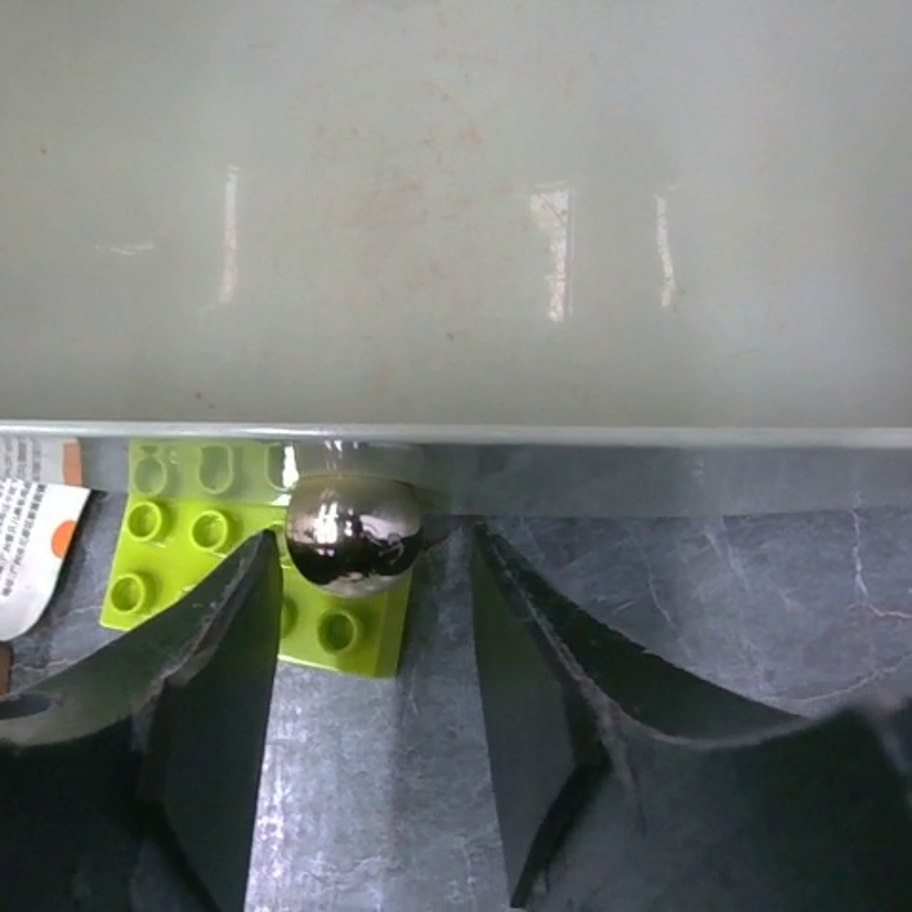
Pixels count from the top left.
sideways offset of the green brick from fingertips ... 4.5 centimetres left
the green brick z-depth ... 17.8 centimetres
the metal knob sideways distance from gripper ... 0.3 centimetres left
